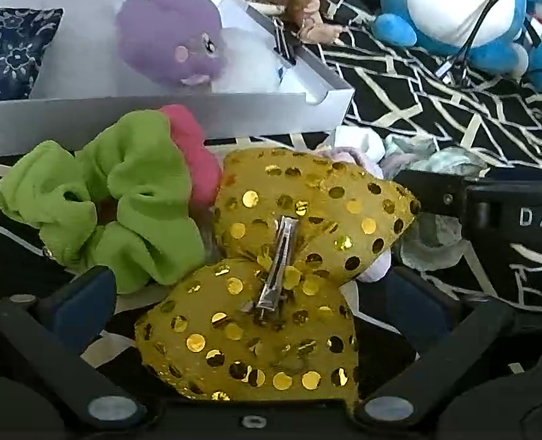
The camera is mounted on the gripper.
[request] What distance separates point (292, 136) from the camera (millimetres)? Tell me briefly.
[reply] Maybe 319 millimeters.
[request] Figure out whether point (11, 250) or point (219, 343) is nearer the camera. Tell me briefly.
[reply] Point (219, 343), I think.
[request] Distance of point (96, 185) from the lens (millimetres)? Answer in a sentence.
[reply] The depth is 180 millimeters.
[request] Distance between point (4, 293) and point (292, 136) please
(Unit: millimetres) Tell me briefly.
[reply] 214 millimeters or so.
